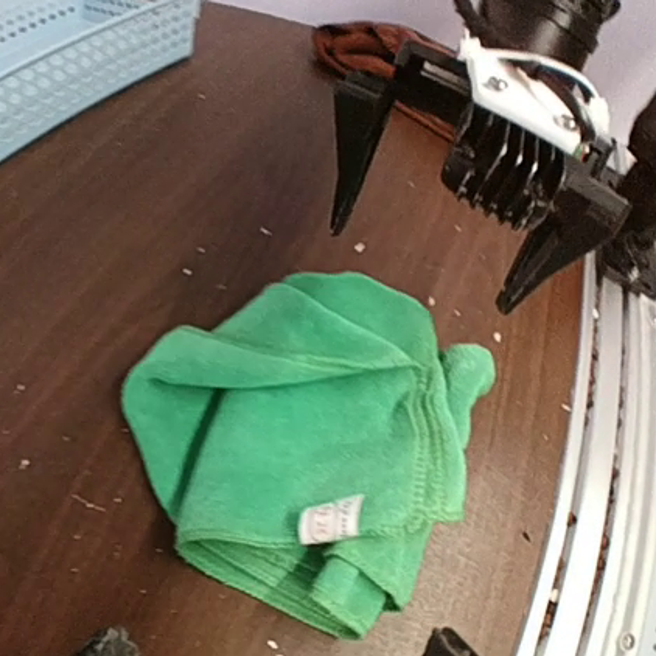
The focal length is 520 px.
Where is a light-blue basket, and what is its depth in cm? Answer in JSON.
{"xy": [94, 45], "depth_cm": 36.7}
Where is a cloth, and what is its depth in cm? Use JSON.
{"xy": [364, 47], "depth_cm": 48.5}
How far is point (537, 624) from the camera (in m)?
0.247
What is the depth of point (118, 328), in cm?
30.9
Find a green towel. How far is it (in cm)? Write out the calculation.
Pixel: (322, 397)
Endpoints: (146, 357), (462, 510)
Size in pixels = √((462 − 146)² + (510 − 357)²) = 351 px
Actual size ≈ 17.2 cm
Distance from the camera = focal length × actual size ÷ size in pixels = 520 × 17.2 ÷ 351 = 25.5 cm
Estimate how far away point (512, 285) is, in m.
0.238
